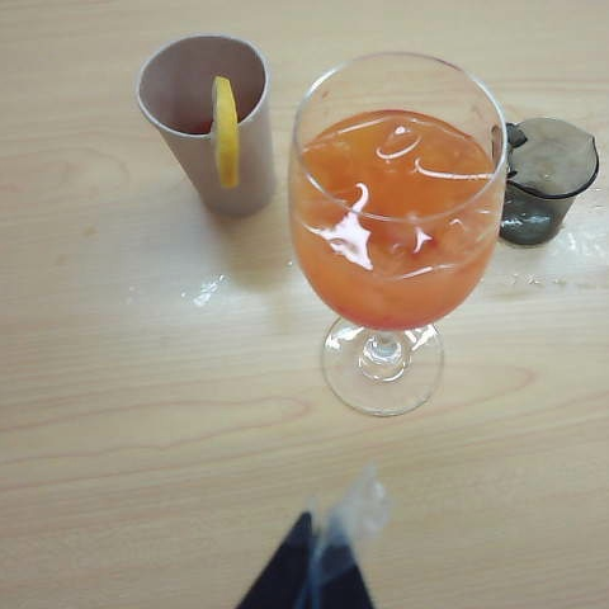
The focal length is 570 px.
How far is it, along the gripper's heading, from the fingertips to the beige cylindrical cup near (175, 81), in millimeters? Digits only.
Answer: 299
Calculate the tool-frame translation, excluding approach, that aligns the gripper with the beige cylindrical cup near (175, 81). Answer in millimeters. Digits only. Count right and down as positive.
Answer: (-111, -29)
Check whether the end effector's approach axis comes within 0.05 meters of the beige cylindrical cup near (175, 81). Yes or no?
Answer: No.
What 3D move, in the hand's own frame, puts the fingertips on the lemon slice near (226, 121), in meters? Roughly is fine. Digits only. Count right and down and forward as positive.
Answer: (-0.06, -0.02, 0.22)
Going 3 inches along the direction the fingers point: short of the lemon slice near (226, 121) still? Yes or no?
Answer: Yes.
